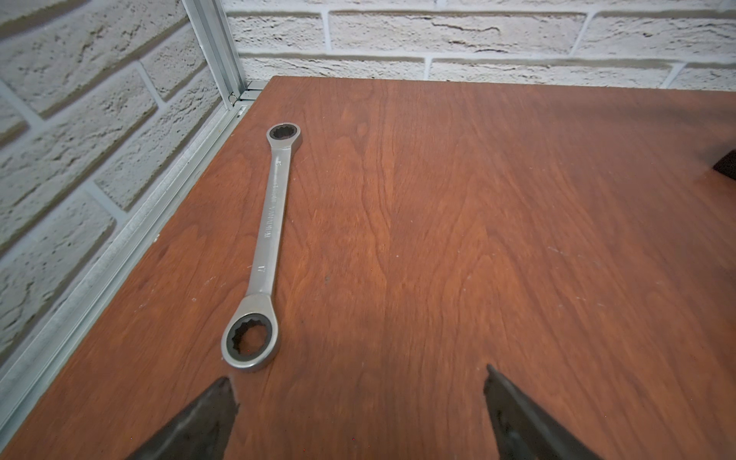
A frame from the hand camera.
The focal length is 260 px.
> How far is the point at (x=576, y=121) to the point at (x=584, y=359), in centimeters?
That's roughly 26.4 cm.
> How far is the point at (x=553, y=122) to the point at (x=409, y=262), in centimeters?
That's roughly 25.2 cm.
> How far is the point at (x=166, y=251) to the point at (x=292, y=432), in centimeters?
That's roughly 16.5 cm.
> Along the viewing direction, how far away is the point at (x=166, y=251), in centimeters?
The camera is 20.7 cm from the point at (x=166, y=251).
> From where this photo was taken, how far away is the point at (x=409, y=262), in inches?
I'd say 7.5 in.
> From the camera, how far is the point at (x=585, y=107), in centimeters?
Roughly 31.1 cm from the viewpoint.
